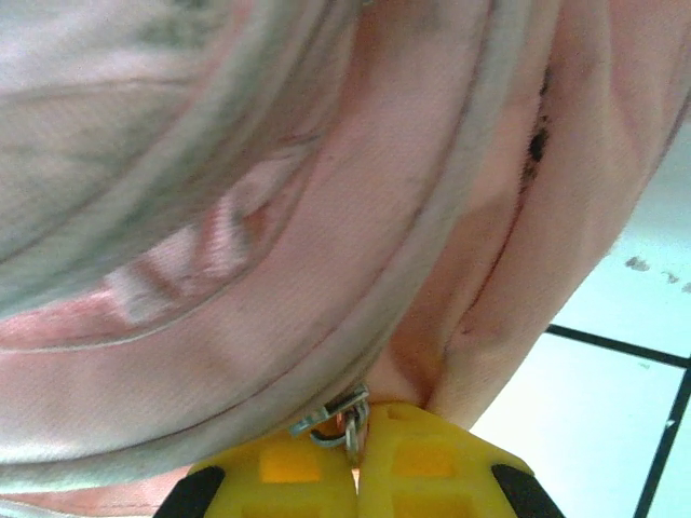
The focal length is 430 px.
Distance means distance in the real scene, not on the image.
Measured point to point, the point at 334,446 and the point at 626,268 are 12.8 cm apart.
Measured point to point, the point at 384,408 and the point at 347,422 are 1.0 cm apart.
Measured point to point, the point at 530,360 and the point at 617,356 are 2.9 cm apart.
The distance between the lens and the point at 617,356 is 15.0 cm.
